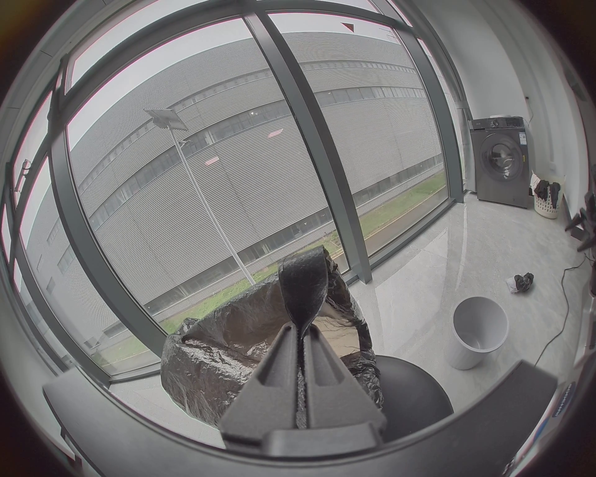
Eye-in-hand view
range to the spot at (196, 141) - 24.8 inches
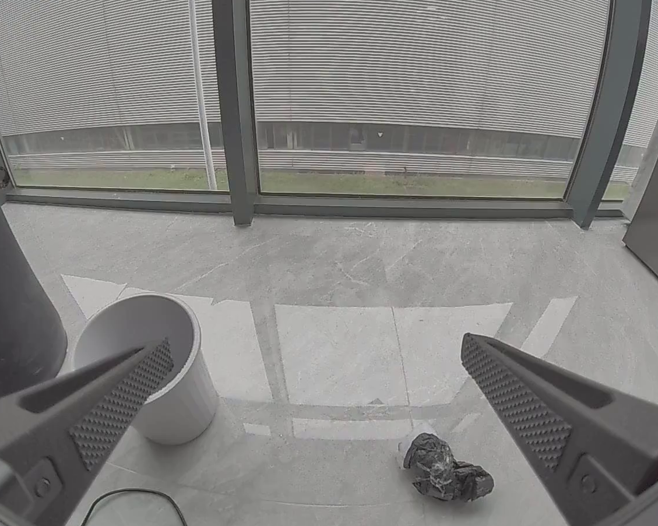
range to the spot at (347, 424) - 24.2 inches
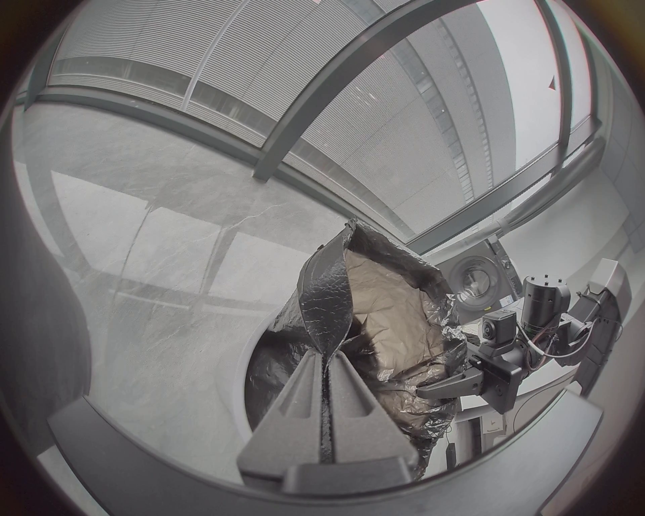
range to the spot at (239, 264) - 17.3 inches
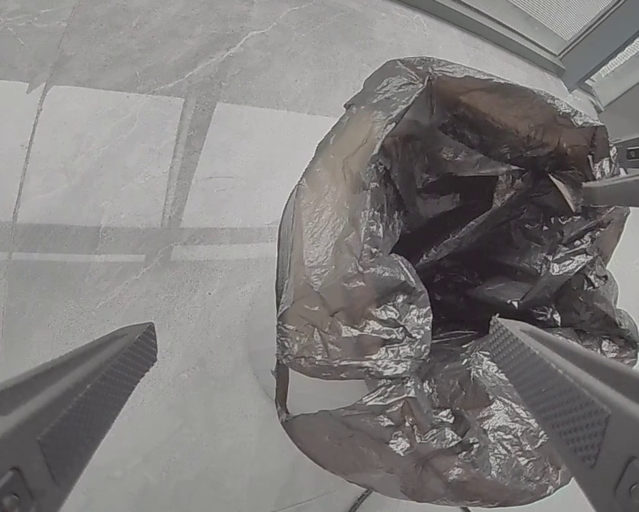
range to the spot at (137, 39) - 14.9 inches
